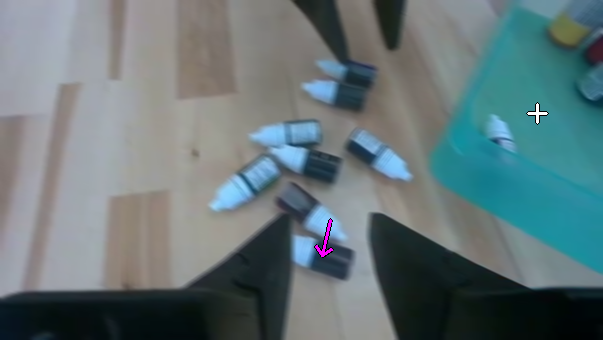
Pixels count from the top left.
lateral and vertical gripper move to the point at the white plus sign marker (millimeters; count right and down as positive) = (+185, -12)
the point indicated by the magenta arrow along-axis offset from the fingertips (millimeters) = 53
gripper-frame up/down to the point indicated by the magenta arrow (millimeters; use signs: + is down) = +52
